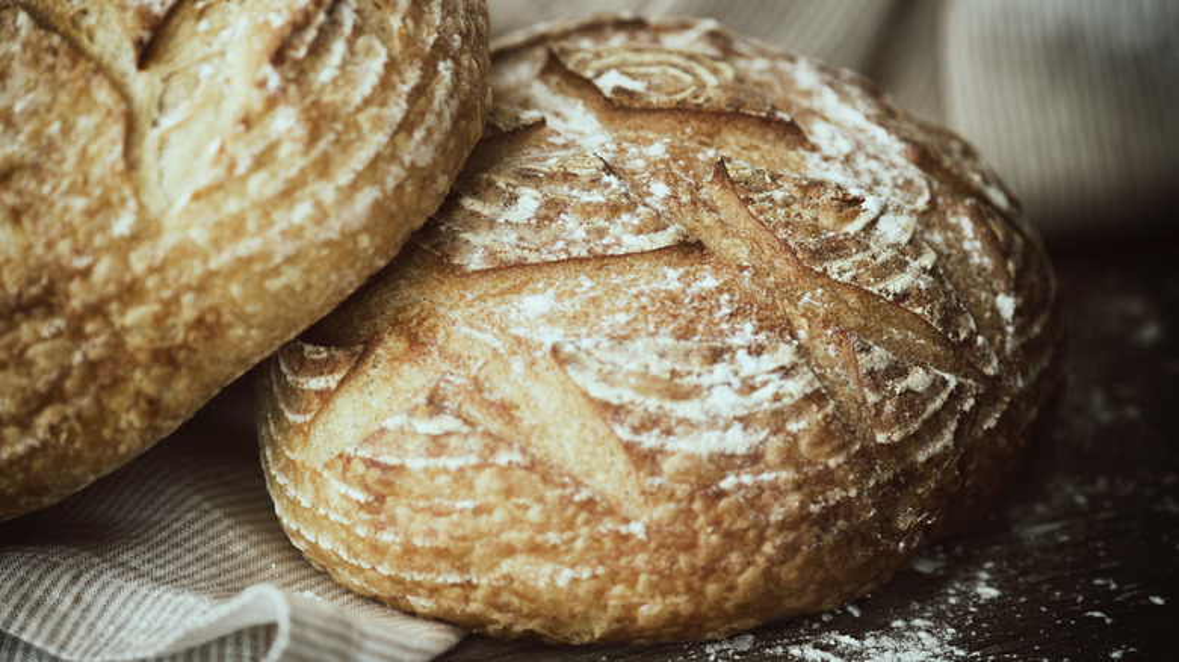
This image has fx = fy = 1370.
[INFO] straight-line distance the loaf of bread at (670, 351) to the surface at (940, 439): 3.2 inches.
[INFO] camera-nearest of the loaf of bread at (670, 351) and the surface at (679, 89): The loaf of bread at (670, 351).
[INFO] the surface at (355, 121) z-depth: 13.0 inches.
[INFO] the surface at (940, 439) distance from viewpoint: 14.3 inches.
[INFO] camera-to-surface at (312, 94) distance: 12.8 inches.
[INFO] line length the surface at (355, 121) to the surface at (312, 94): 0.5 inches.
